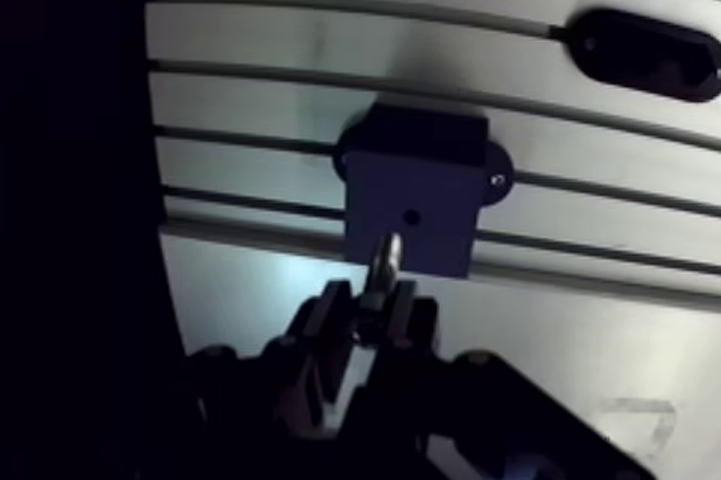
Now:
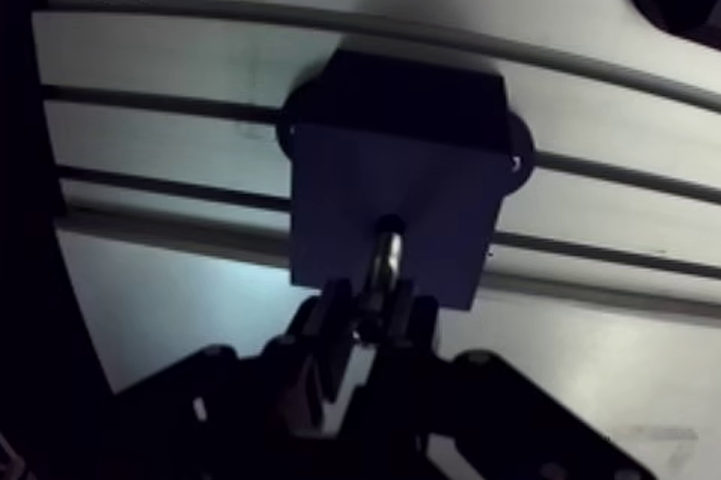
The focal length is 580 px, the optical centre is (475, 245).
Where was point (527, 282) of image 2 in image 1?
[519, 271]
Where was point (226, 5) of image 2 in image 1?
[295, 72]
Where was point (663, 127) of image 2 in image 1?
[608, 149]
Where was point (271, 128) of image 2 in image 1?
[329, 159]
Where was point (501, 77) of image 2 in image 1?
[487, 119]
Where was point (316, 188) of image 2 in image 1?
[362, 193]
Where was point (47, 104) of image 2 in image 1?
[158, 139]
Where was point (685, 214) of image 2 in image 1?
[635, 215]
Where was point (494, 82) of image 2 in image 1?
[481, 122]
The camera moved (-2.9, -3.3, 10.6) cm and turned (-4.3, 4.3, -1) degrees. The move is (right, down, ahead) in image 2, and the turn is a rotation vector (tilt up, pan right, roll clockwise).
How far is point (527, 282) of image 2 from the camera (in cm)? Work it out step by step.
In image 1: (519, 271)
Lens distortion: small
With the camera's turn undone = (519, 271) rotated by (4.3, -4.3, 1) degrees = (475, 228)
Parallax in y = 228 − 282 = -54 px
Pixels from centre = 228 − 245 = -17 px
Depth = (focal length × move down − pixels from centre × move ahead) ÷ parallax = (580 × (-3.3) − (-17) × 10.6) ÷ (-54) = (-1914 − (-180.2)) ÷ (-54) = -1733.8 ÷ (-54) = 32.1 cm
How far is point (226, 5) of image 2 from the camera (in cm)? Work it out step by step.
In image 1: (295, 72)
Lens distortion: too large to triangulate
Depth ≈ 22.4 cm
